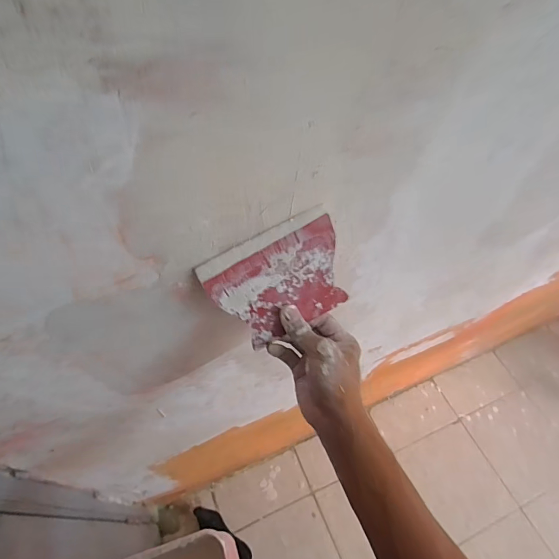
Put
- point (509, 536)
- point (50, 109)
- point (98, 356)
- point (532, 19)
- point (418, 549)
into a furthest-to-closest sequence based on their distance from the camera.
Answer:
1. point (509, 536)
2. point (98, 356)
3. point (418, 549)
4. point (532, 19)
5. point (50, 109)

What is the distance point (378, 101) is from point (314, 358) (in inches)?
8.33

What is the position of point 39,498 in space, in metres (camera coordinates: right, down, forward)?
(-0.349, 0.318, 0.532)

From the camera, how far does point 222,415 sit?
2.155 ft

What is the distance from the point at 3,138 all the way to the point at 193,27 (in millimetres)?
105

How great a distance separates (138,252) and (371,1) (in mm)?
214

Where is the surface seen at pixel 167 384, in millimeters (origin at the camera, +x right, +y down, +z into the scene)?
(-144, 134, 468)

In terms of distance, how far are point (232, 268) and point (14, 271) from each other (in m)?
0.15

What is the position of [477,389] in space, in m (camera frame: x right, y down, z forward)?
(0.735, 0.409, 1.361)

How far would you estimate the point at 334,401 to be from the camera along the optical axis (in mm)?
320

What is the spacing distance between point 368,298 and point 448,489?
102.8 cm

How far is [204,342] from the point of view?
42.3 cm

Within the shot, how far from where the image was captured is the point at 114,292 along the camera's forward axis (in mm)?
291

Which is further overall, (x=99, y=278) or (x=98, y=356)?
(x=98, y=356)

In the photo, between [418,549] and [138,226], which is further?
[418,549]

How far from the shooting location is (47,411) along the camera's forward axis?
0.41 metres

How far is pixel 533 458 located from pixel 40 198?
158.1 centimetres

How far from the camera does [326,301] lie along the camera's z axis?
0.36 m

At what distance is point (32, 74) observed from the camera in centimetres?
16.0

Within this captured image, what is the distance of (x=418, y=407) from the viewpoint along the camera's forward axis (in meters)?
1.33

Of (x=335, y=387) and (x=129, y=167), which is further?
(x=335, y=387)

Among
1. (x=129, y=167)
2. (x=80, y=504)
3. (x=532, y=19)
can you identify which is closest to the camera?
(x=129, y=167)

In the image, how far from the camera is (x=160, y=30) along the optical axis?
0.17 metres
